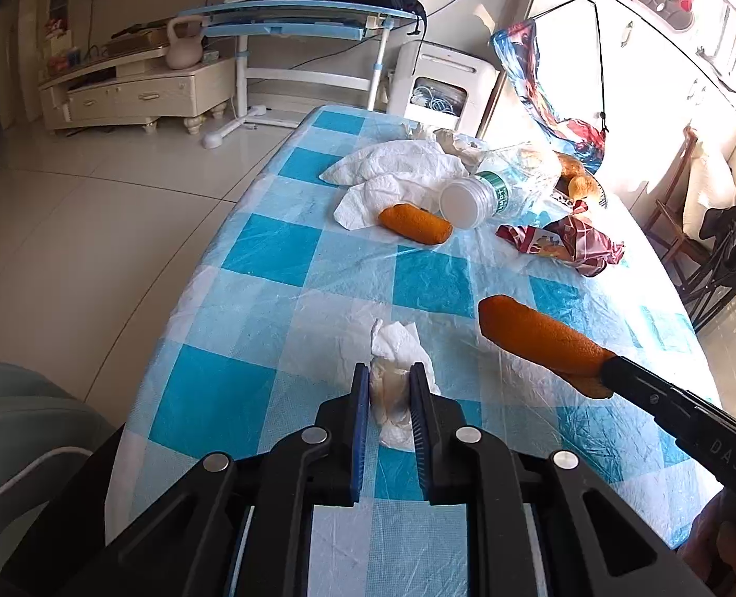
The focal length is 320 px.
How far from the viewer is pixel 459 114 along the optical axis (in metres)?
1.017

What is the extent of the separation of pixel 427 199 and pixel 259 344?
16.8 centimetres

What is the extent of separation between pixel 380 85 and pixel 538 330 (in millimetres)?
1236

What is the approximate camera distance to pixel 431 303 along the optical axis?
0.199m

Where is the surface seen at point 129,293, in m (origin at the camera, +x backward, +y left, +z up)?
(-0.634, 0.587, 0.008)

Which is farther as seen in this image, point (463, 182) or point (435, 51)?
point (435, 51)

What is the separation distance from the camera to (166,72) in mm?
883

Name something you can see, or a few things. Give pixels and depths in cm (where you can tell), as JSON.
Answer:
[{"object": "worktop", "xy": [261, 256], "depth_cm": 19.9}, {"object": "clear plastic bottle", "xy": [483, 198]}, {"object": "crumpled white tissue", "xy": [394, 349], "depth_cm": 12.0}, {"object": "peel", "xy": [540, 337], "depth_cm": 15.2}]

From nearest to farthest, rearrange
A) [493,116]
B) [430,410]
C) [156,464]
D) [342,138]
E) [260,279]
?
[430,410], [156,464], [260,279], [342,138], [493,116]

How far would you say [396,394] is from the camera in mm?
113

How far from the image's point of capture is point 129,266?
0.678m

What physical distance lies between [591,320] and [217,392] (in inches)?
10.36

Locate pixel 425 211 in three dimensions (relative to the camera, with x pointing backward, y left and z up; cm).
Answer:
(-22.7, -4.2, 6.3)

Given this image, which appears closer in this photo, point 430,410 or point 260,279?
point 430,410

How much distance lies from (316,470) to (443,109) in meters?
1.240

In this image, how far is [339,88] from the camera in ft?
3.820

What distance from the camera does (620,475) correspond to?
0.437 feet

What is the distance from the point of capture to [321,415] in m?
0.091
